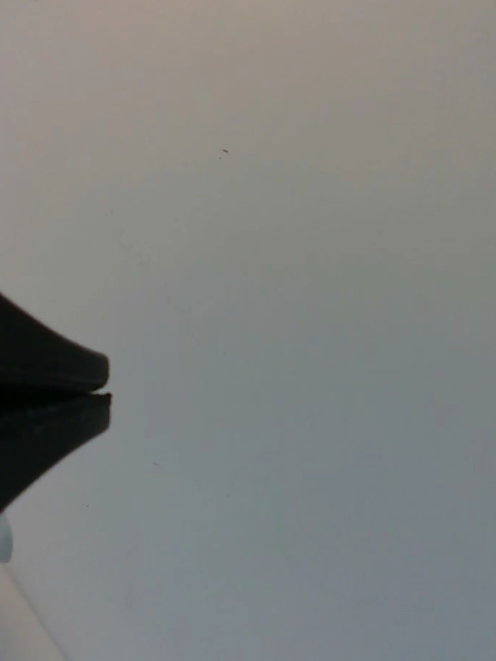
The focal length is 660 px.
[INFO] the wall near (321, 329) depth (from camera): 20.5 inches
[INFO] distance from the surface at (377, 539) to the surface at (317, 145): 12.2 inches
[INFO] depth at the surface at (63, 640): 4.0 inches
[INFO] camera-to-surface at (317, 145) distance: 20.9 inches
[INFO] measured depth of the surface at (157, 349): 21.4 inches
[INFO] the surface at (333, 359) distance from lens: 20.4 inches
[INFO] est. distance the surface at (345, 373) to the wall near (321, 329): 1.5 inches
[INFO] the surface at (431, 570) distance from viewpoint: 19.6 inches
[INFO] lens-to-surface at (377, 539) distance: 19.9 inches
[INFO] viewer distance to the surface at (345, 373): 20.3 inches
